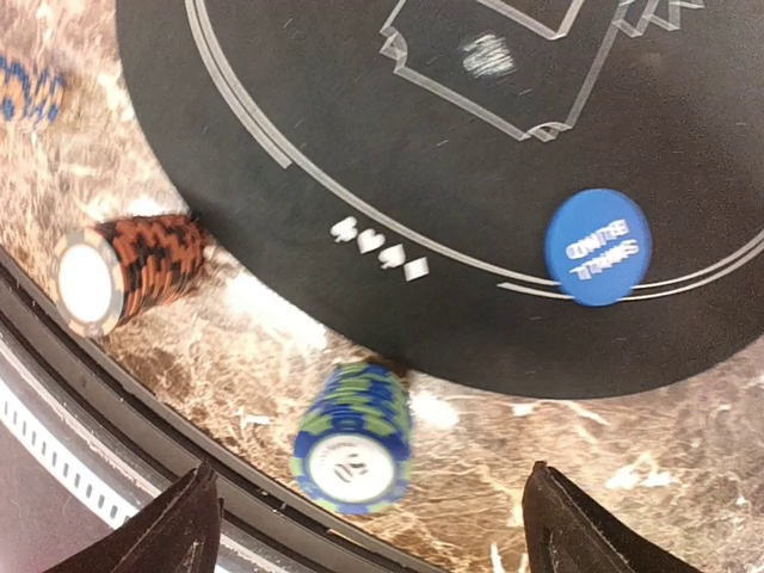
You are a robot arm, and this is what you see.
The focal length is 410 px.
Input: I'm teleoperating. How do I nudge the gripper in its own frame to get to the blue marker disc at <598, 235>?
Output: 9.2cm right; 4.2cm up; 8.2cm forward
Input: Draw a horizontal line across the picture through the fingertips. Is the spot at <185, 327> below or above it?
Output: above
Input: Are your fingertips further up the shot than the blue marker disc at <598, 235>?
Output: no
